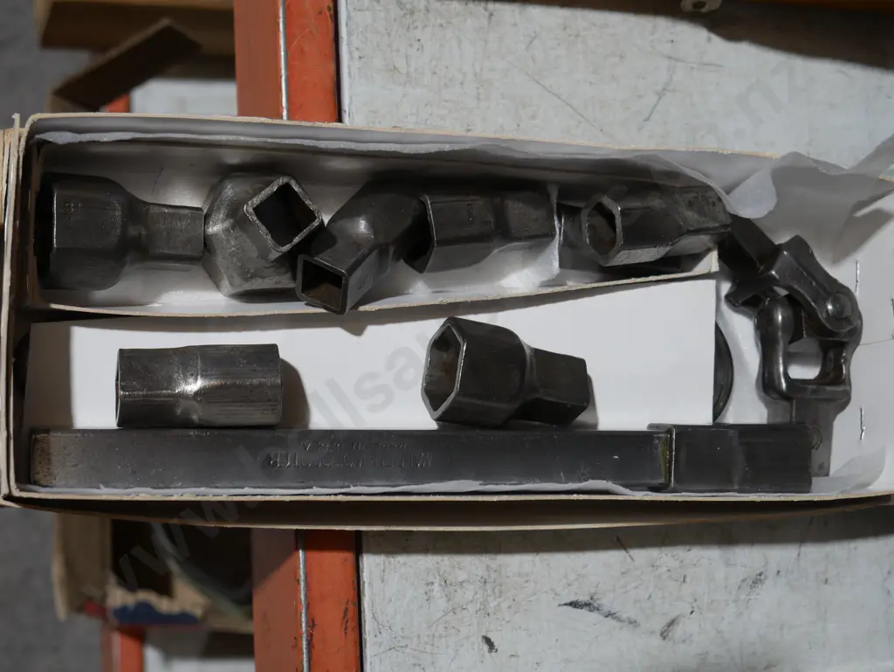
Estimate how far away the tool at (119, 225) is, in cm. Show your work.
Edges: (36, 232), (203, 232)
Physical size across the line of sight ≈ 6.2 cm
Size in the image = 203 - 36 = 167 px
Focal length ≈ 1500 px
Distance from the camera = focal length × physical size / size in the image = 1500 × 6.2 / 167 = 55.7 cm
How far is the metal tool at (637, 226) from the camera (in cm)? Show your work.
Edges: (565, 229), (729, 213)
Physical size across the line of sight ≈ 6.3 cm
Size in the image = √((729 - 565)² + (229 - 213)²) = 165 px
Distance from the camera = focal length × physical size / size in the image = 1500 × 6.3 / 165 = 57.3 cm
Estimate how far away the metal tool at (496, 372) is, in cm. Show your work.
Edges: (424, 365), (592, 392)
Physical size across the line of sight ≈ 6.2 cm
Size in the image = √((592 - 424)² + (392 - 365)²) = 170 px
Distance from the camera = focal length × physical size / size in the image = 1500 × 6.2 / 170 = 54.7 cm
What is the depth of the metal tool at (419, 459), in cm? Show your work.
Edges: (29, 454), (809, 454)
Physical size across the line of sight ≈ 27.3 cm
Size in the image = 809 - 29 = 780 px
Distance from the camera = focal length × physical size / size in the image = 1500 × 27.3 / 780 = 52.5 cm
